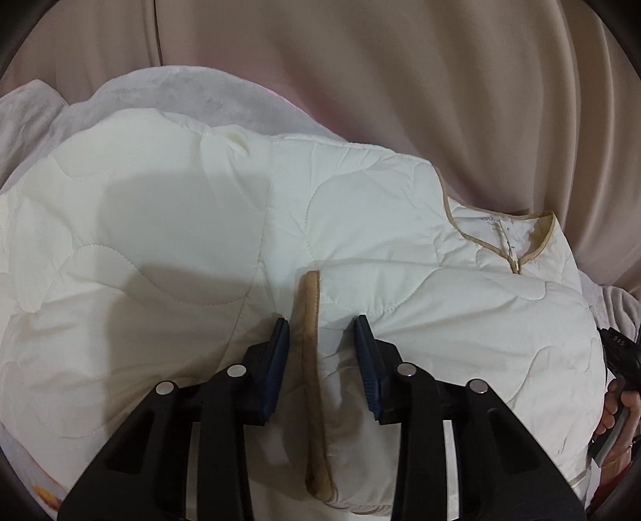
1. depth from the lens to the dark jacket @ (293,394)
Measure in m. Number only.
Dark jacket not visible.
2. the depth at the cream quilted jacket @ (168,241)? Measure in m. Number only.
0.092
